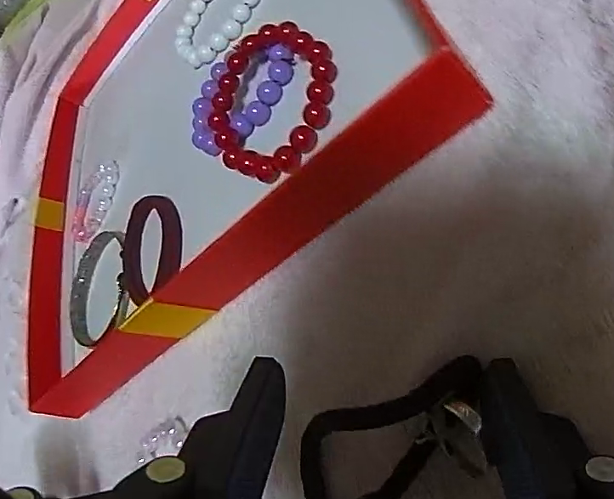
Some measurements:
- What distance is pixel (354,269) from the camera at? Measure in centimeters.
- Approximately 15.8 cm.
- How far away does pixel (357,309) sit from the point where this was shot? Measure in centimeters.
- Maybe 15.3 cm.
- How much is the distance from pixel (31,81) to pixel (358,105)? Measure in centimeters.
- Around 47.7 cm.
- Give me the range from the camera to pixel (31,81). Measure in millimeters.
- 497 mm, roughly.
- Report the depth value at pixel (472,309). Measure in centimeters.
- Around 12.8 cm.
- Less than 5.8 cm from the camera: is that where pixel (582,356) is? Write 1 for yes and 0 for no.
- 0
